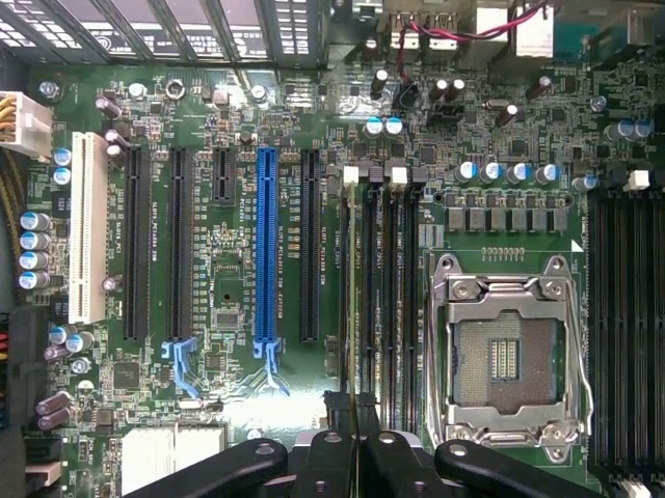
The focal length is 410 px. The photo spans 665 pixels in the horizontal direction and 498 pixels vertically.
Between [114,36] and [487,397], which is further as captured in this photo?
[487,397]

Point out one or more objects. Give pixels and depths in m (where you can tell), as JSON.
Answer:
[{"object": "empty processor socket", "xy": [504, 358], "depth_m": 0.199}, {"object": "ram", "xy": [351, 291]}]

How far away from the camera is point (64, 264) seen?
193mm

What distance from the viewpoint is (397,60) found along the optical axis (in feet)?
0.64

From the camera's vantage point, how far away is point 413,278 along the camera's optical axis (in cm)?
19.8

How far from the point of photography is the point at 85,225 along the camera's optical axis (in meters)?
0.18

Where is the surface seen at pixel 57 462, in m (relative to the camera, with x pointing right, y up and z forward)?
(-0.129, -0.098, 0.190)

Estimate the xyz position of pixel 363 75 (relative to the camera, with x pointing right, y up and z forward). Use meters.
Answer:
(0.016, 0.088, 0.202)

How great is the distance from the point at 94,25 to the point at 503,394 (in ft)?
0.81

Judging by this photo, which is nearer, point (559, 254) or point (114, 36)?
point (114, 36)

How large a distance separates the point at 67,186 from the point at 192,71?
0.08 meters

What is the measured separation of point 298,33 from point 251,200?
76 mm

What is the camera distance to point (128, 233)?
0.633 ft

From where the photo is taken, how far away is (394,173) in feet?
0.60

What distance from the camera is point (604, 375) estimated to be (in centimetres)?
20.1

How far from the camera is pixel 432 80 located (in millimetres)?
202

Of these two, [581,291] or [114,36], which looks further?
[581,291]

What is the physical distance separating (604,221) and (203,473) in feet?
0.69
